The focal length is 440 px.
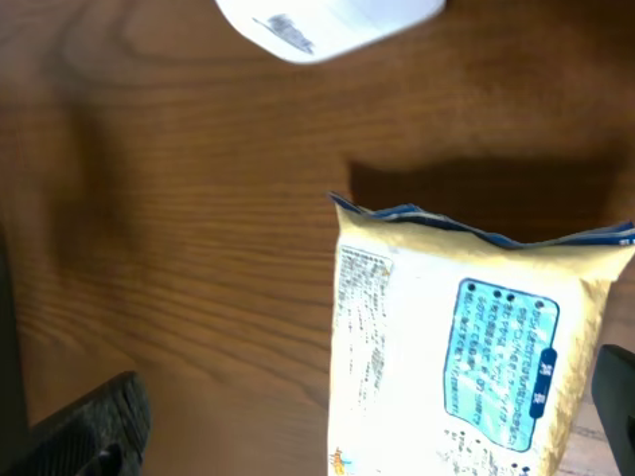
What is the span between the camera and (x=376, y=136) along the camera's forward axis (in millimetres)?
215

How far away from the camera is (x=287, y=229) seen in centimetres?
25.5

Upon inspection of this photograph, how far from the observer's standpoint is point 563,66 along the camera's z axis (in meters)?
0.164

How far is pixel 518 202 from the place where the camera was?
0.180 m

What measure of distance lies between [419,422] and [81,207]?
32.6 centimetres

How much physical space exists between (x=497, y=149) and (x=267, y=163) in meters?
0.130

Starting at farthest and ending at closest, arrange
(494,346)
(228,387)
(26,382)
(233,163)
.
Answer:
(26,382) → (228,387) → (233,163) → (494,346)

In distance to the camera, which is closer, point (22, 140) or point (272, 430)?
point (272, 430)

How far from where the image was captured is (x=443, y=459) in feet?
0.562

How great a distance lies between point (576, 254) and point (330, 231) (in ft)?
0.431

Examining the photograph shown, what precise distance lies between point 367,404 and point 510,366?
72 mm

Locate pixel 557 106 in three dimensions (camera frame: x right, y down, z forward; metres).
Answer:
(0.097, -0.053, 0.167)

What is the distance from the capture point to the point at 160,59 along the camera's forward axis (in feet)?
0.981

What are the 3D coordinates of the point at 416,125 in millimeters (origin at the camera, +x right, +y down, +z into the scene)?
(47, -53, 202)

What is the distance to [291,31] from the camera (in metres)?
0.188

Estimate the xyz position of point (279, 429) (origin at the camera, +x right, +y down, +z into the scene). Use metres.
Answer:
(-0.024, 0.121, 0.278)

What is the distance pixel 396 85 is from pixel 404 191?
0.167 ft

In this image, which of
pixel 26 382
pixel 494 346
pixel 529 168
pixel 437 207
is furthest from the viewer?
pixel 26 382

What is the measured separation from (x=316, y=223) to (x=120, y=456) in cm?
16.6

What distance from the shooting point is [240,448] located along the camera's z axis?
0.301 m

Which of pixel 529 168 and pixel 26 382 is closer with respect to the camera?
pixel 529 168

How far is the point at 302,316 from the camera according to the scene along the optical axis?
0.256 metres

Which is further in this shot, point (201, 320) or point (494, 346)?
point (201, 320)
